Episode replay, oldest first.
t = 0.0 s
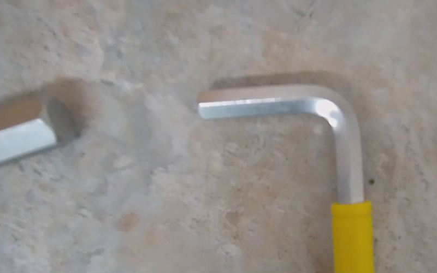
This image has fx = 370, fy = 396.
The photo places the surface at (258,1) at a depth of 4 inches.
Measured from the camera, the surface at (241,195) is 4 inches away.
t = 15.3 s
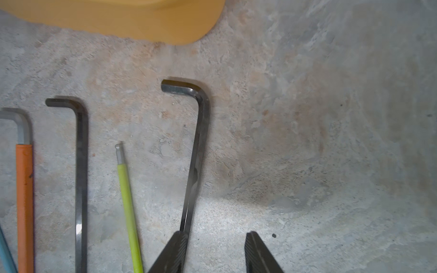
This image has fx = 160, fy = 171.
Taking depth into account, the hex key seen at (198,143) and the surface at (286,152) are 3 inches apart.
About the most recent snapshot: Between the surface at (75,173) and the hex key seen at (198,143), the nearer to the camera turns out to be the hex key seen at (198,143).
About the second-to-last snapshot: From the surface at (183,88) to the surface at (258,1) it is 1 inch.
